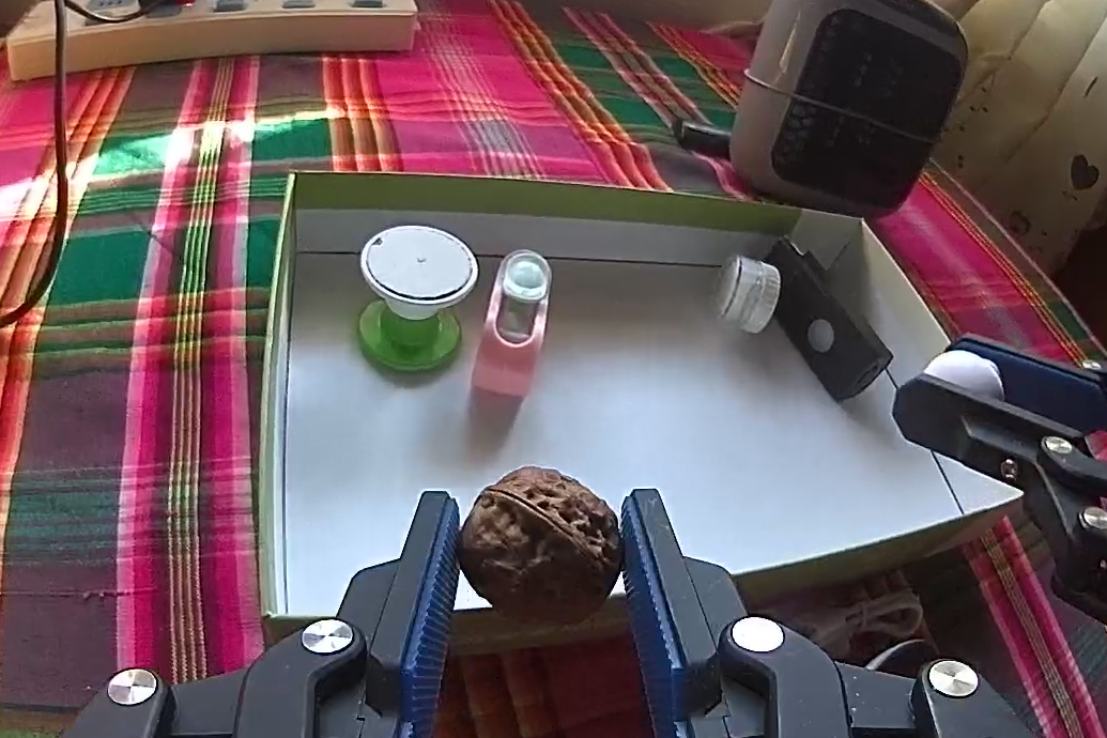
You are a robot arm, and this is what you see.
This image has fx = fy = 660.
Starting at the camera, which would the arm touch after the longer straight move, the walnut seen at column 539, row 543 or the white power strip seen at column 243, row 13? Answer: the white power strip
Which way should the gripper drift, left or right, to steer clear of the shallow green-rimmed box seen at column 789, row 486? Answer: left
Split the photo with one vertical cut so the white power strip seen at column 243, row 13 and the walnut seen at column 539, row 543 land in different parts: is the white power strip seen at column 243, row 13 in the left or right part? Answer: left
After the walnut seen at column 539, row 543 and the white power strip seen at column 243, row 13 trade places, the white power strip seen at column 243, row 13 ends up on which side of where it started in the image, right or left? Answer: right
